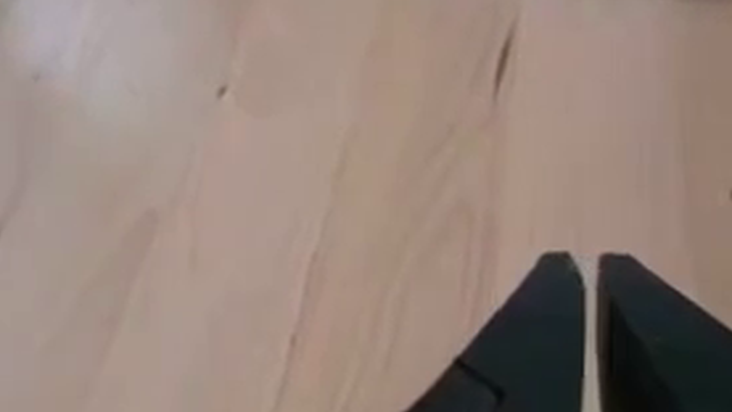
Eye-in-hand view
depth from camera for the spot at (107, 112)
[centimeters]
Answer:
27.8 cm
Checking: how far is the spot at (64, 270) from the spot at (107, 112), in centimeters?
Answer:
6.0 cm
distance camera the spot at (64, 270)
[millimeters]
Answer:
238 mm
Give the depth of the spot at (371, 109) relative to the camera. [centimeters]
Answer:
25.1 cm
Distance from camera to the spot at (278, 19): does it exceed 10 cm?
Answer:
yep
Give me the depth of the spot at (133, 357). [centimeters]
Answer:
21.5 cm
